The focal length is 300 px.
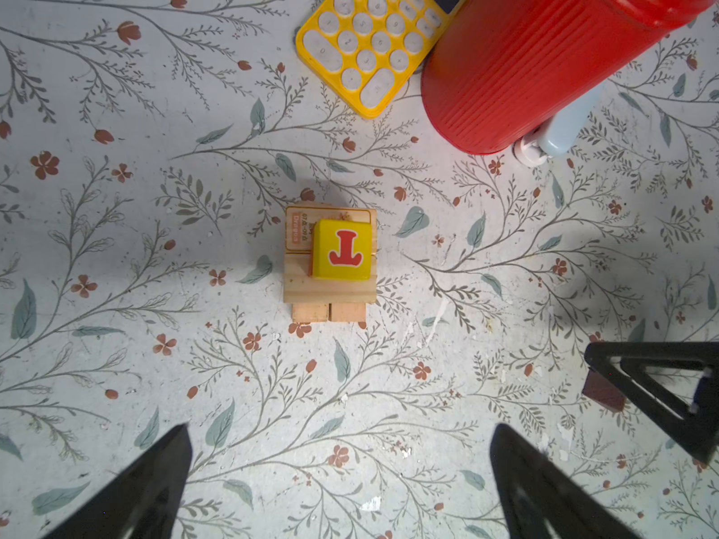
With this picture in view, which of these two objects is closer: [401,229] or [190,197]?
[190,197]

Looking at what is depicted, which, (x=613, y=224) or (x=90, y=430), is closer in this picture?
(x=90, y=430)

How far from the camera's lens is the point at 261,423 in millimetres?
214

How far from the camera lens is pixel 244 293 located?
0.22 m

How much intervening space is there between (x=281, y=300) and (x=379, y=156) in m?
0.14

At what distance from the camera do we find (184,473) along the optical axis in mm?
88

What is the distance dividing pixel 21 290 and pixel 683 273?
575 millimetres

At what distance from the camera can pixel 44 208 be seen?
0.609ft

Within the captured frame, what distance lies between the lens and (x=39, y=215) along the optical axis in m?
0.18

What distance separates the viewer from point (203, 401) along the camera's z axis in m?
0.20

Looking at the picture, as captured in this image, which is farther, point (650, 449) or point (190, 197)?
point (650, 449)

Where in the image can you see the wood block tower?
(331, 280)

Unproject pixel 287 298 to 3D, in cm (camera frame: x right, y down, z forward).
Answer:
(-4.5, 1.7, 18.4)

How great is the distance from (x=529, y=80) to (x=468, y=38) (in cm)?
5.1

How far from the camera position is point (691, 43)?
1.212 ft

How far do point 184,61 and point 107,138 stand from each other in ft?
0.25

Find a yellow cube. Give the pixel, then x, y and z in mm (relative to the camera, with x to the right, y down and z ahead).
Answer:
(342, 249), at (-10, -10, 160)

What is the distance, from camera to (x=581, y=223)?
30.8 cm

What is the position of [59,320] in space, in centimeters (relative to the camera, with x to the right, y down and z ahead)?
(-19.6, 3.1, 18.4)
